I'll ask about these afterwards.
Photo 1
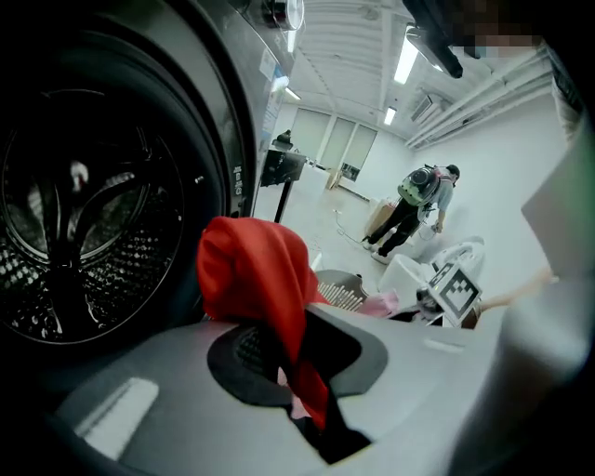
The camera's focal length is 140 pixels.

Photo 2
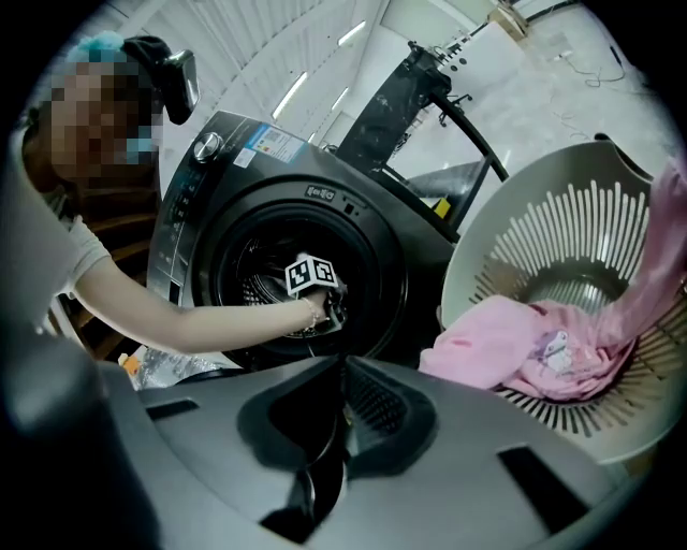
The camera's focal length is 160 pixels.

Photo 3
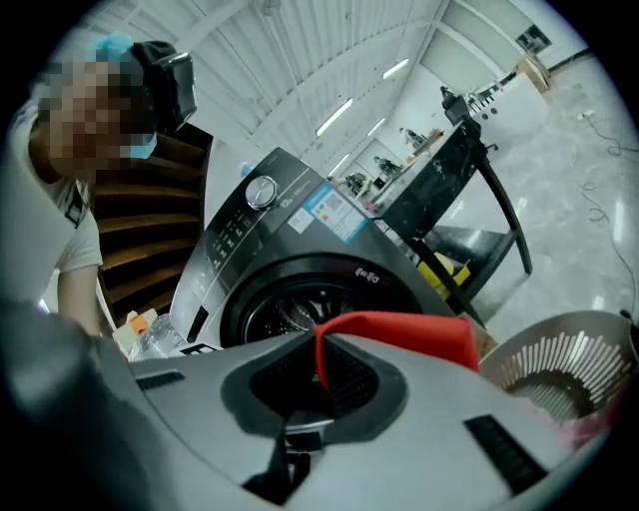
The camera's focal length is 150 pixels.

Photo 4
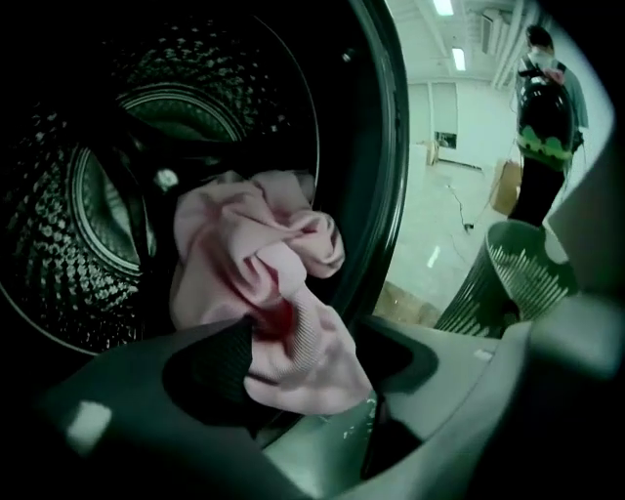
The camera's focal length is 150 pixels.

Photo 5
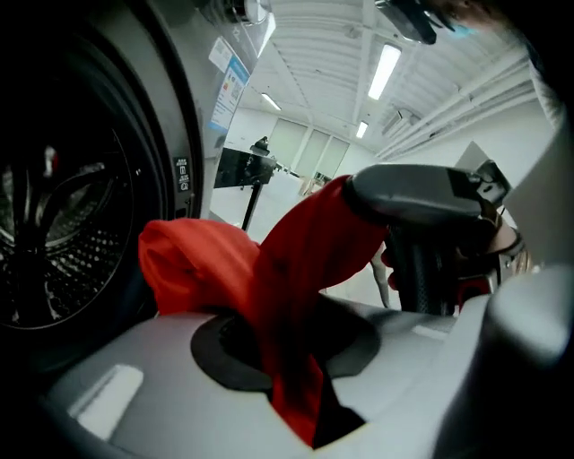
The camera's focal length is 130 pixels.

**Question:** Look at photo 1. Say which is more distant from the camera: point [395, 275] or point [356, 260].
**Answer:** point [356, 260]

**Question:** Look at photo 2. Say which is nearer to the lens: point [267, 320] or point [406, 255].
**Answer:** point [267, 320]

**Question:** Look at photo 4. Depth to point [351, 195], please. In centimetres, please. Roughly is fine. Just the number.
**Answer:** 16

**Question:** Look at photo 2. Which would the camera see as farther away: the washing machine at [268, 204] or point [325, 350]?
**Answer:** point [325, 350]

